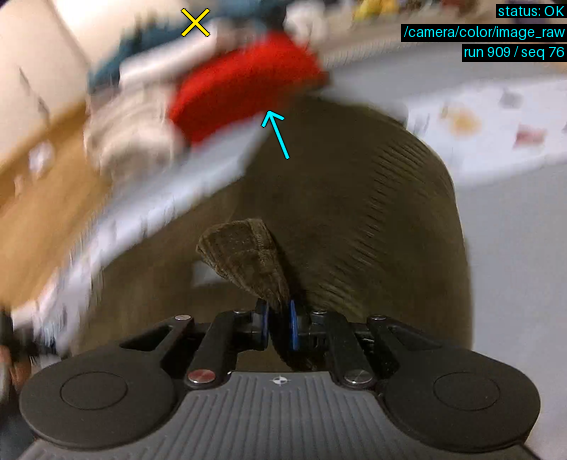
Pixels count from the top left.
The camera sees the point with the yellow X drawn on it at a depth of 78.4 cm.
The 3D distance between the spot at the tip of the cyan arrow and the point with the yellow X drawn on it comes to 54.8 cm.
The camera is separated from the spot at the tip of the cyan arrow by 86.6 cm.
